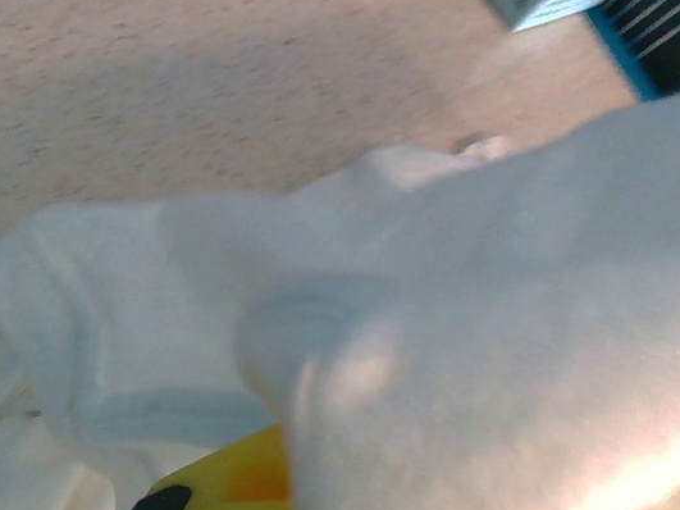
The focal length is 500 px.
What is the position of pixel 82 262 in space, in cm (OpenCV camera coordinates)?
(-11.6, 0.3, 22.3)

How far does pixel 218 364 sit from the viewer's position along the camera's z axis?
0.220m

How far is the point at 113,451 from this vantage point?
0.196 metres

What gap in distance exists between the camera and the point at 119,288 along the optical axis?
22.4 centimetres

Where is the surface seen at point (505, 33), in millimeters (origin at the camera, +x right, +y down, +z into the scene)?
(157, -209, 467)

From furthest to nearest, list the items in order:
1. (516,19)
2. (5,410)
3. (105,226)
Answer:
1. (516,19)
2. (105,226)
3. (5,410)

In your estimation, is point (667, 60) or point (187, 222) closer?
point (187, 222)

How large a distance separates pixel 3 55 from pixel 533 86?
41.0 centimetres

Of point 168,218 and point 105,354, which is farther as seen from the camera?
point 168,218

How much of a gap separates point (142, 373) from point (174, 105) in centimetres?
15.6

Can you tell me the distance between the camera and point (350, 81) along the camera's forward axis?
1.162 ft

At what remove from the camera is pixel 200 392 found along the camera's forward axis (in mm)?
213

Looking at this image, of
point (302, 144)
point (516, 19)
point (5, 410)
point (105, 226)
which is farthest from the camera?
point (516, 19)

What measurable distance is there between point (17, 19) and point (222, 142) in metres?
0.122

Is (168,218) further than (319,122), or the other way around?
(319,122)

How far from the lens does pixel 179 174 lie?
0.893ft

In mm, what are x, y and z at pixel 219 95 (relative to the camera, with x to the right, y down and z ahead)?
(-73, -97, 301)

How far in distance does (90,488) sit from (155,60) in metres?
0.227

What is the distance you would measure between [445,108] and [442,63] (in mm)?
46

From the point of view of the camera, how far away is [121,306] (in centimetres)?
22.0

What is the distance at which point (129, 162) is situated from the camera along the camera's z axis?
26.2cm

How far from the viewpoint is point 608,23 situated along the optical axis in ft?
1.901

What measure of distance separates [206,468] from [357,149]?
0.939 ft
